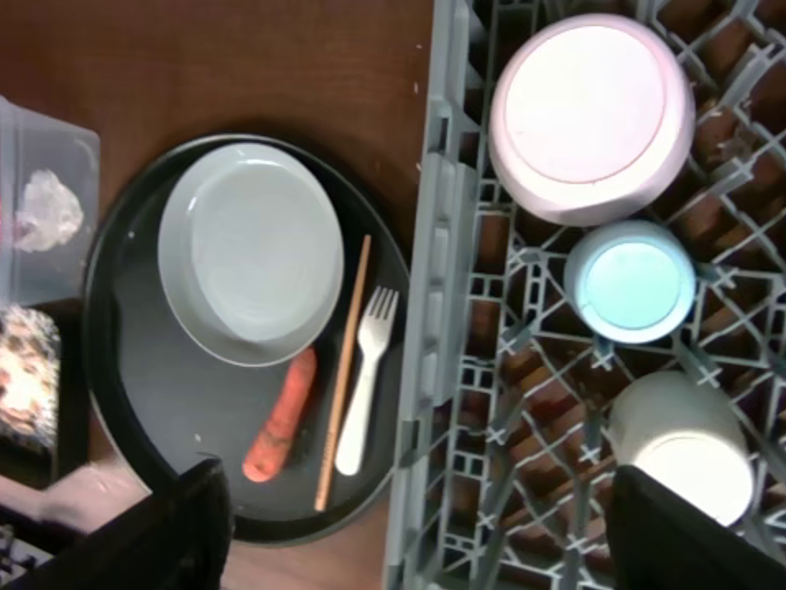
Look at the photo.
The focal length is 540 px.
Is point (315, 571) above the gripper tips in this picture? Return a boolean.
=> False.
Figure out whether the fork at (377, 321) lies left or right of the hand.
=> Left.
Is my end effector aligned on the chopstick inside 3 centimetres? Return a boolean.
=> False
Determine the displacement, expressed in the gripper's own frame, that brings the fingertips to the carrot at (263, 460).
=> 12.6 centimetres left; 24.1 centimetres down; 27.6 centimetres forward.
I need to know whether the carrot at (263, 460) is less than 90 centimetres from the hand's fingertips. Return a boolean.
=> True
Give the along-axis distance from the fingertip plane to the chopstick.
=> Approx. 33.1 centimetres.
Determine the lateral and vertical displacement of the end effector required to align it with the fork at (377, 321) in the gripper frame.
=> 2.9 centimetres left; 12.2 centimetres down.
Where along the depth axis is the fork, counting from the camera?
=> Approx. 42.1 centimetres.
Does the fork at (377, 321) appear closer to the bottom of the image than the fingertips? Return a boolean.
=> False.
